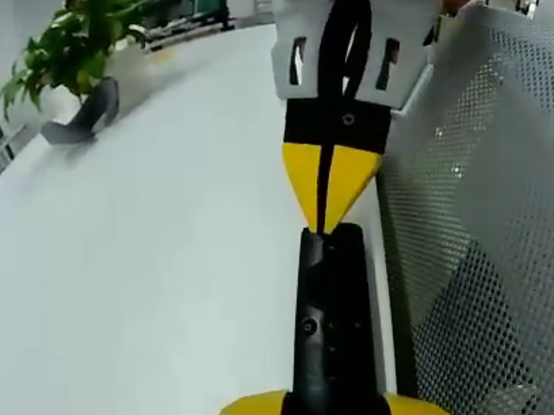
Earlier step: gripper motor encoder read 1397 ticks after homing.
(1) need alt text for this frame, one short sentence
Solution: Yellow-tipped grippers at both ends of a long black object by a white table's edge.
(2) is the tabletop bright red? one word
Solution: No
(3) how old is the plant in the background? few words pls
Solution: Can't tell from the photo.
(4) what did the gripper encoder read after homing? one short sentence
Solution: It read 1397 ticks after homing.
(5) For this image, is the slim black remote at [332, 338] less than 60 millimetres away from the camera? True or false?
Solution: False
